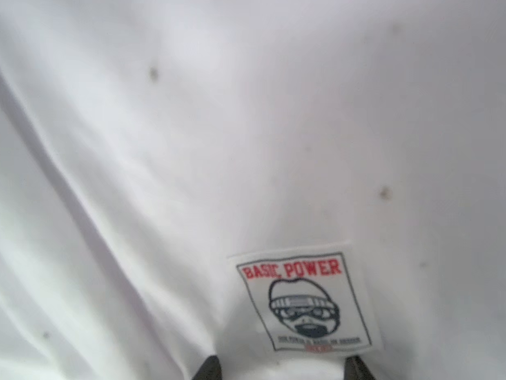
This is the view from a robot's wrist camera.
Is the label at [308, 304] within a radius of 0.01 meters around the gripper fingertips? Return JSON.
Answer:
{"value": false}
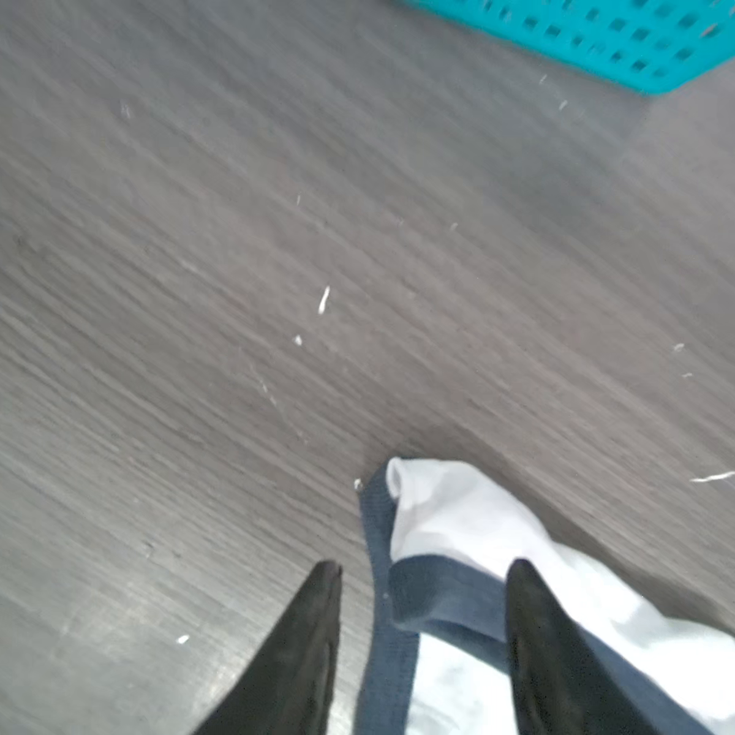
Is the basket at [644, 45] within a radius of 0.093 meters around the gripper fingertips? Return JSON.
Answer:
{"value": false}
